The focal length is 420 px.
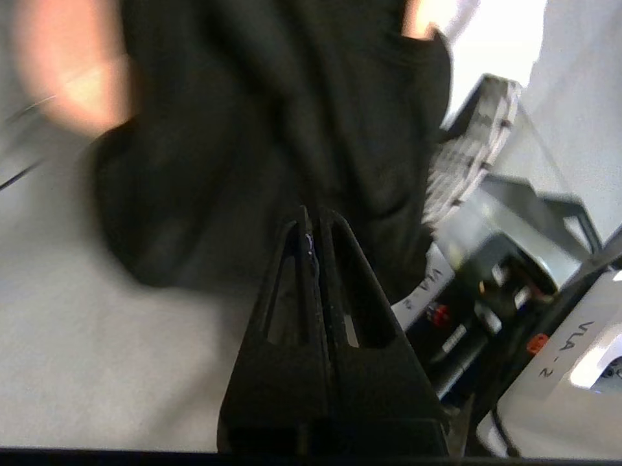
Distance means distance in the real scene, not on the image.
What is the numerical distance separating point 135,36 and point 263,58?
0.08 meters

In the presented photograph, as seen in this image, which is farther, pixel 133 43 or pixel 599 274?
pixel 599 274

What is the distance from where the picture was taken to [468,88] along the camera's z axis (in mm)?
399

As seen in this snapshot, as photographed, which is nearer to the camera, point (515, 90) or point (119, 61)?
point (119, 61)

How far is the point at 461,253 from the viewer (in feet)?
1.72

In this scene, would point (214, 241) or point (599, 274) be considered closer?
point (214, 241)

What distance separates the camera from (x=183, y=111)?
0.26m

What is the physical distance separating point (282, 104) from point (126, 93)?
3.90 inches

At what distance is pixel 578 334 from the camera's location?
1.174 ft

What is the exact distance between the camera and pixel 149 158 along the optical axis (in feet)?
0.81

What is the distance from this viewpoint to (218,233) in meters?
0.28

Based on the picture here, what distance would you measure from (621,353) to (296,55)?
12.75 inches

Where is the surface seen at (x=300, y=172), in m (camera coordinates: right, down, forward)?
(-0.008, -0.044, 0.307)

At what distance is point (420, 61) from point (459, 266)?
0.922 ft

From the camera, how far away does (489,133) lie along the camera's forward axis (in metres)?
0.41

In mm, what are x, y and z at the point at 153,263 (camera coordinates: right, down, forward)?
(-96, 18, 254)

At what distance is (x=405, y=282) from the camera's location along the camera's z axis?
378mm

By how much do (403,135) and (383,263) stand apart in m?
0.10

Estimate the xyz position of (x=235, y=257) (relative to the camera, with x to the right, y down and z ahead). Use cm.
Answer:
(-5.3, 1.7, 29.8)

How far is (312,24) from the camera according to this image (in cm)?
28.9
